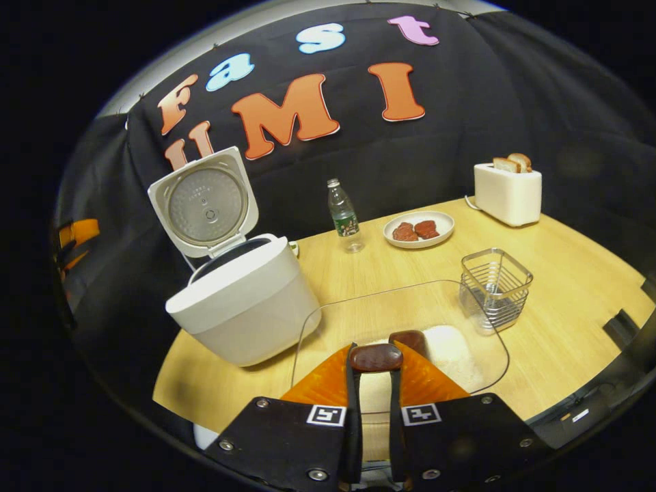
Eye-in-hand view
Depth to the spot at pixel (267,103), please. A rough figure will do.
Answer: 0.64 meters
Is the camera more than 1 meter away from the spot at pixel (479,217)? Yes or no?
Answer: no
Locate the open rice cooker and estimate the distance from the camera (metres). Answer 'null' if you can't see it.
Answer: (244,294), 0.27 meters
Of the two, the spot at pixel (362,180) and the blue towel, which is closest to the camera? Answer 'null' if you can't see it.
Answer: null
